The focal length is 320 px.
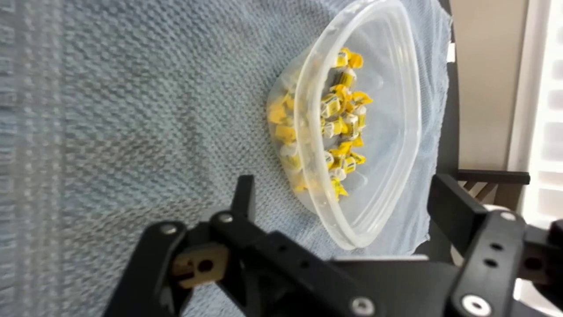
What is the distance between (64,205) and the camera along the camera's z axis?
0.446 ft

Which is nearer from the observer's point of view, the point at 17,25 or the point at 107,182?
the point at 17,25

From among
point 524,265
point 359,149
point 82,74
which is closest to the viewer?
point 524,265

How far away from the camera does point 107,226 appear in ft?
0.49

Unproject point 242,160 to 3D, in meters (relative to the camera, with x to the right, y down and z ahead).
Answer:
(-0.028, 0.001, 0.213)

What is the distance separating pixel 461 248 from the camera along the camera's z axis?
0.13 metres

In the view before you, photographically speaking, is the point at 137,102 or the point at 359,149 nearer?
the point at 137,102

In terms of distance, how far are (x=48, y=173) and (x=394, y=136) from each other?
1.206 ft

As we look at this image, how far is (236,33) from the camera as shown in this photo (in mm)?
200

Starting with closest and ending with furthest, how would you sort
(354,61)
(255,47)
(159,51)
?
(159,51) < (255,47) < (354,61)

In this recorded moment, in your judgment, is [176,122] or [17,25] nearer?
[17,25]

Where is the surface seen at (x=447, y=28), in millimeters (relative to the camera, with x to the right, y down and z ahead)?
(279, -222, 551)

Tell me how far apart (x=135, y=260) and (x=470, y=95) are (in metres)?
1.02

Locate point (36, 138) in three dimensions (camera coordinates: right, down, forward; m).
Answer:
(-0.097, -0.008, 0.126)

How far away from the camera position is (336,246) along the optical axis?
0.32 meters

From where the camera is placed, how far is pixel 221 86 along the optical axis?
7.66 inches

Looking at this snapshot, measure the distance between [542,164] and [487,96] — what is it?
0.738 ft

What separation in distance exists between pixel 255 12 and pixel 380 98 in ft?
0.68

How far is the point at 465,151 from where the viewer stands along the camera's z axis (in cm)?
96.6

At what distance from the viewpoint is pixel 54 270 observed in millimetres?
135

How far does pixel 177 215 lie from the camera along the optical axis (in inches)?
7.05

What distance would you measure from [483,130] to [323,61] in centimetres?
91.2

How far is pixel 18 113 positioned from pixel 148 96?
0.05 m
